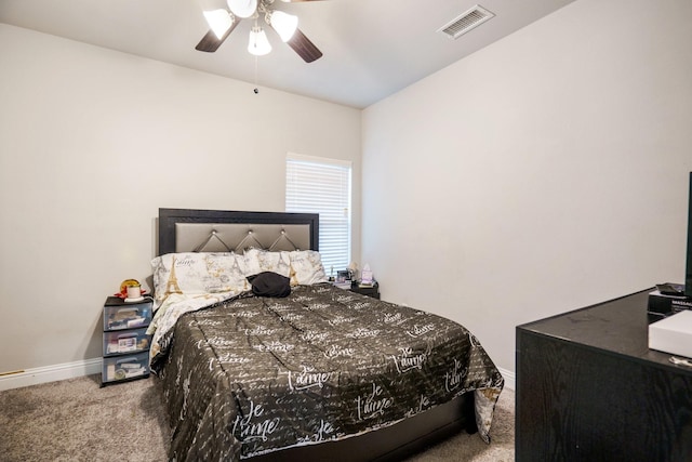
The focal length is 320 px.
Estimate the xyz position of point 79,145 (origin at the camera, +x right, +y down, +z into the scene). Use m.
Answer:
(-2.24, -0.72, 2.72)

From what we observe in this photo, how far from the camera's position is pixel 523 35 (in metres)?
2.49

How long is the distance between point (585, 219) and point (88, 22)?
12.7 feet

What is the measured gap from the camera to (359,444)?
1.53m

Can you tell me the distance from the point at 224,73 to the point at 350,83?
4.26ft

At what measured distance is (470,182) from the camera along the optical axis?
292cm

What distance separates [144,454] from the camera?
1786mm

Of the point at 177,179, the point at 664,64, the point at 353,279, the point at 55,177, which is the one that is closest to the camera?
the point at 664,64

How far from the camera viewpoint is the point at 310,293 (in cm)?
287

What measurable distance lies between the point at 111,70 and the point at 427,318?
333cm

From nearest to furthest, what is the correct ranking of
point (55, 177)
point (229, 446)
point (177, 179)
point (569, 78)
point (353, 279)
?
1. point (229, 446)
2. point (569, 78)
3. point (55, 177)
4. point (177, 179)
5. point (353, 279)

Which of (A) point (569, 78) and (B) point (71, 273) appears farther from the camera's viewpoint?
(B) point (71, 273)

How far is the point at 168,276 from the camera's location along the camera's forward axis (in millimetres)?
2723

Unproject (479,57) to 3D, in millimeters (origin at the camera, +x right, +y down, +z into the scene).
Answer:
(1163, -1507, 2820)

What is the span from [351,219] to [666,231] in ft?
9.82

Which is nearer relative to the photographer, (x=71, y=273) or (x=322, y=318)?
(x=322, y=318)

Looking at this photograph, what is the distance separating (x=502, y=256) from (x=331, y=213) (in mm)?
2123

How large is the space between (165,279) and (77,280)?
76 centimetres

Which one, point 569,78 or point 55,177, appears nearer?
point 569,78

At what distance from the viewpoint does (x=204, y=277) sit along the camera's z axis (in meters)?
2.80

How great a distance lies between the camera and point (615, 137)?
202cm

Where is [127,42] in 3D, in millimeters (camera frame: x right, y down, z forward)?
(-1838, -1580, 2719)

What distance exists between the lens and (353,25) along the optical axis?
2467 millimetres
